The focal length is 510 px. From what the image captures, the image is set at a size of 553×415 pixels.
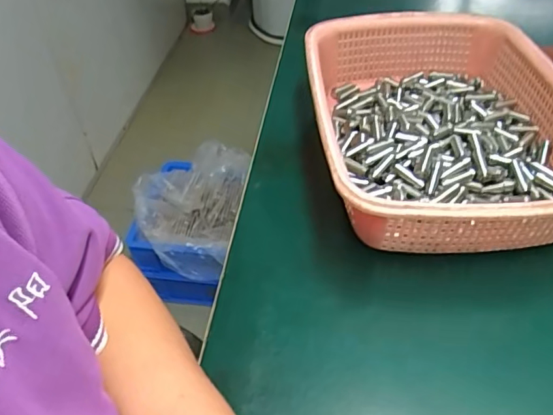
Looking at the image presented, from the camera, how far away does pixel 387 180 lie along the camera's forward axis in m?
0.402

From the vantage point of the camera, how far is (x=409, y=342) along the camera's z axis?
332 mm

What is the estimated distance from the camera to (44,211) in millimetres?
248

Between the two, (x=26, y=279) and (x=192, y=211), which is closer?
(x=26, y=279)

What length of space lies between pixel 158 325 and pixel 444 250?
0.212m

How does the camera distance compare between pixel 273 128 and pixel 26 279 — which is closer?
pixel 26 279

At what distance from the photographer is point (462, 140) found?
42.1 cm

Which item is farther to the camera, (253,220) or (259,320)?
(253,220)

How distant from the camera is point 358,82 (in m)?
0.551

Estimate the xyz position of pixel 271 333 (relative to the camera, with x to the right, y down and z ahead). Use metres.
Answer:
(-0.003, 0.085, 0.344)

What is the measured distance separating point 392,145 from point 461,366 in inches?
7.40

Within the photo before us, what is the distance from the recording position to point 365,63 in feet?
1.808

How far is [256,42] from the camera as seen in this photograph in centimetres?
253.6

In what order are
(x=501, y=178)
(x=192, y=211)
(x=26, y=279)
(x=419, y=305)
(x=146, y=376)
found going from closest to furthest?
(x=26, y=279), (x=146, y=376), (x=419, y=305), (x=501, y=178), (x=192, y=211)

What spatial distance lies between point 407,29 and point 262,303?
330 millimetres

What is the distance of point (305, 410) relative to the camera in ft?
0.997

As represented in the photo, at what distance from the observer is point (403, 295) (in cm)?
35.7

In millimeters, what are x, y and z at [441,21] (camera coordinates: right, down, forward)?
(170, -192, 515)

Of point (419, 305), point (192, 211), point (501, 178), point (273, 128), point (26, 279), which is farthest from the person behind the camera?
point (192, 211)

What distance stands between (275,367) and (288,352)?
1.3 centimetres

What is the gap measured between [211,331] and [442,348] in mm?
153

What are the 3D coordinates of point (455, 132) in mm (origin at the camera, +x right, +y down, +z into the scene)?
(155, -65, 432)

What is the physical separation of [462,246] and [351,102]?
0.216 metres
